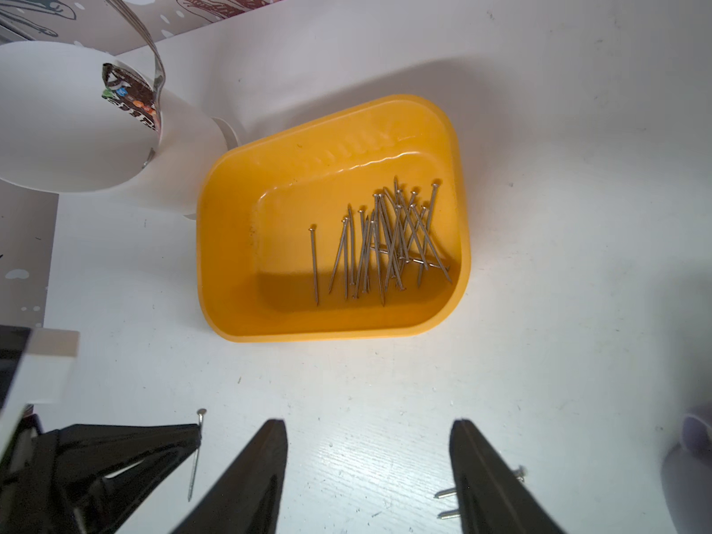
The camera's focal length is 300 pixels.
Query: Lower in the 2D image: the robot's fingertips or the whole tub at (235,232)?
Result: the robot's fingertips
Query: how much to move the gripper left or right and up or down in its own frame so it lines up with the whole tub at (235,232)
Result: 5.6in left; 1.0in down
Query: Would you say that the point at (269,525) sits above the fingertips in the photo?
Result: no
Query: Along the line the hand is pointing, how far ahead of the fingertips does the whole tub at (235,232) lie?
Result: ~9.2in
